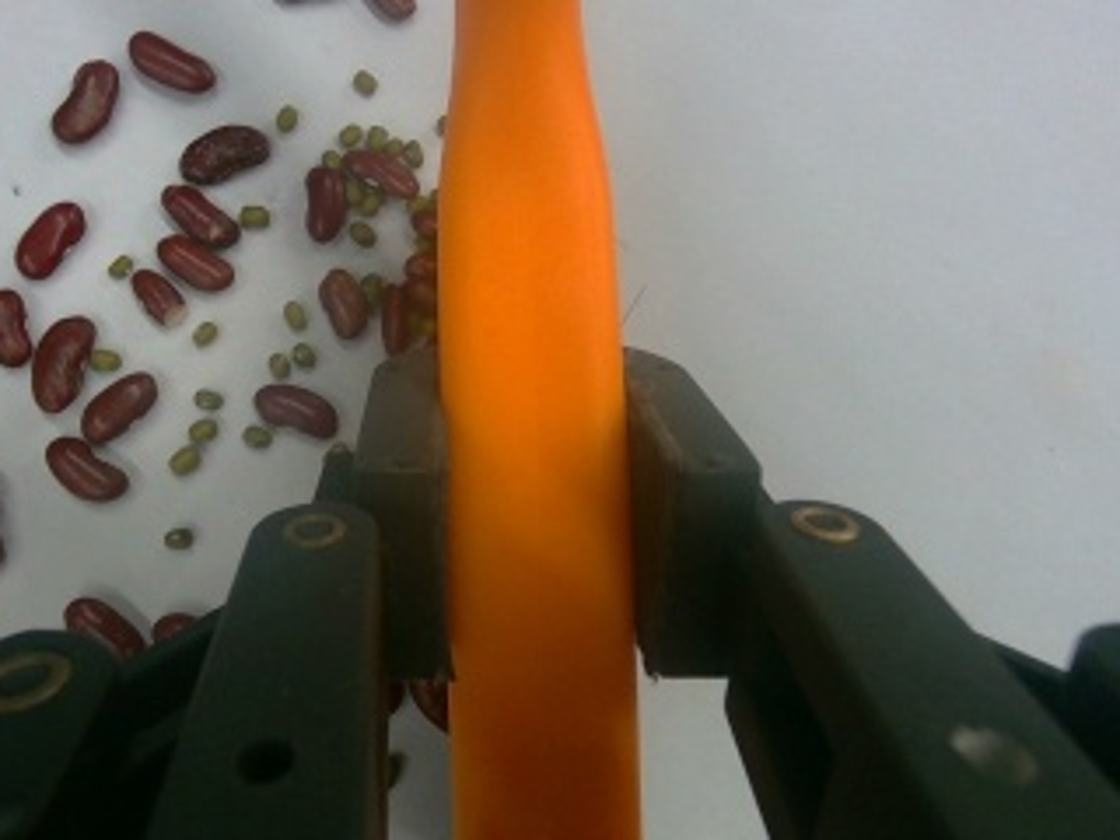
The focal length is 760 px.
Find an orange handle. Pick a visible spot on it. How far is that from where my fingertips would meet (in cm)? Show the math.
Where the fingertips would meet: pixel (527, 464), depth: about 11.2 cm
Orange handle: pixel (544, 691), depth: about 7.8 cm
Ahead = object depth - fingertip depth = 7.8 - 11.2 = -3.4 cm
Right of the fingertips: about -0.1 cm
Down from the fingertips: about 2.1 cm
Total distance = sqrt(ahead^2 + right^2 + down^2) = sqrt((-3.4)^2 + (-0.1)^2 + 2.1^2) = 4.0 cm
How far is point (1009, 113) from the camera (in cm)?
19.8
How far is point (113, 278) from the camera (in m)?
0.142
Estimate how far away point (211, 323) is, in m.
0.144
